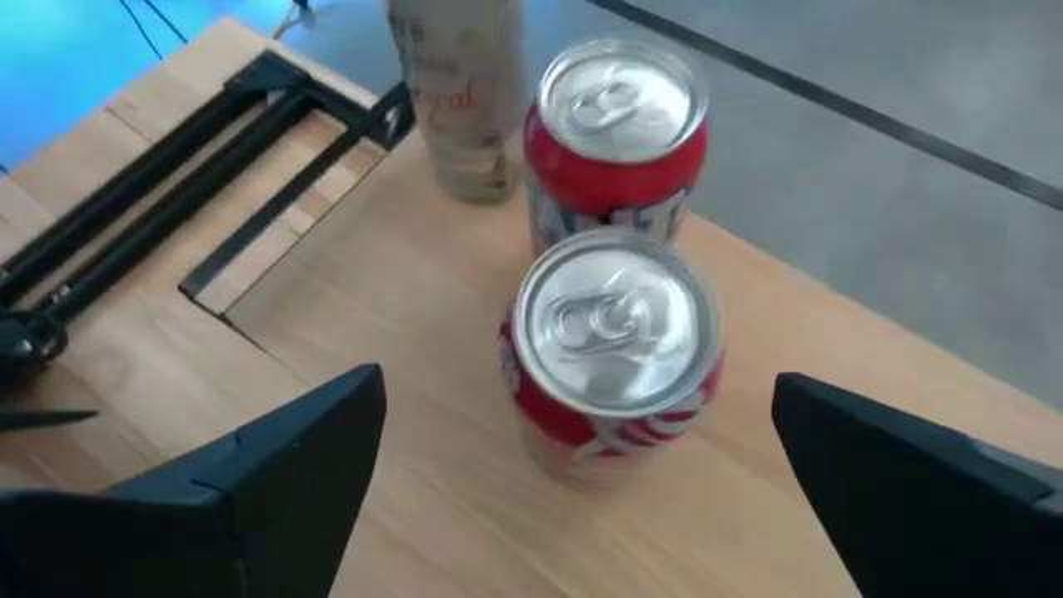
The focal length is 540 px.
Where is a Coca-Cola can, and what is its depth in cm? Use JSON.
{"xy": [610, 334], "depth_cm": 14.5}
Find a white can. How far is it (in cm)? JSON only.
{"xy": [459, 35], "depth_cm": 20.7}
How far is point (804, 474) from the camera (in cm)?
9.8
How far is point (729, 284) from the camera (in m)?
0.28
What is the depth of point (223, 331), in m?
0.43
